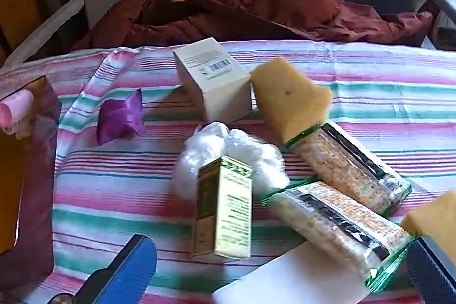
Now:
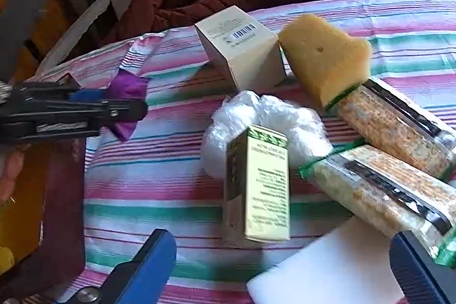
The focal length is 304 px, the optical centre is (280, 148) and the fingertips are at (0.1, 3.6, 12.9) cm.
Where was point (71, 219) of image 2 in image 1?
[42, 223]
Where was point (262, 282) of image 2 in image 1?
[227, 293]
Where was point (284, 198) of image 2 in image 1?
[247, 222]
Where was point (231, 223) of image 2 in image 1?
[201, 239]
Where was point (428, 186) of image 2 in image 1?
[371, 220]
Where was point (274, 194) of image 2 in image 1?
[239, 218]
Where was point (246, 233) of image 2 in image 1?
[216, 249]
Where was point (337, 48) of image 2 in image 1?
[302, 93]
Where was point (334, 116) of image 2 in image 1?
[293, 152]
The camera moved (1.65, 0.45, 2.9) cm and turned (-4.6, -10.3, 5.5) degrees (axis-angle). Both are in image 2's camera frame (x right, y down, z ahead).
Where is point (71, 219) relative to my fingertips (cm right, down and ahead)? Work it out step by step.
Same point in image 1: (42, 223)
Lens distortion: too large to triangulate
Estimated depth ≈ 21.7 cm
Right of the camera ≈ -18.6 cm
Down from the camera ≈ 6.3 cm
From the fingertips = (right, down, depth) − fingertips = (-18.6, 6.3, 21.7) − (0.1, 3.6, 12.9) = (-18.7, 2.7, 8.8) cm
Is that point where the fingertips would close? no
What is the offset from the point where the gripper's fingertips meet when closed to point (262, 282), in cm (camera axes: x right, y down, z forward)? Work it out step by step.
Same point in image 1: (227, 293)
Lens distortion: too large to triangulate
Estimated depth ≈ 15.5 cm
Right of the camera ≈ -1.0 cm
Down from the camera ≈ 7.4 cm
From the fingertips = (right, down, depth) − fingertips = (-1.0, 7.4, 15.5) − (0.1, 3.6, 12.9) = (-1.1, 3.8, 2.6) cm
Is that point where the fingertips would close? no
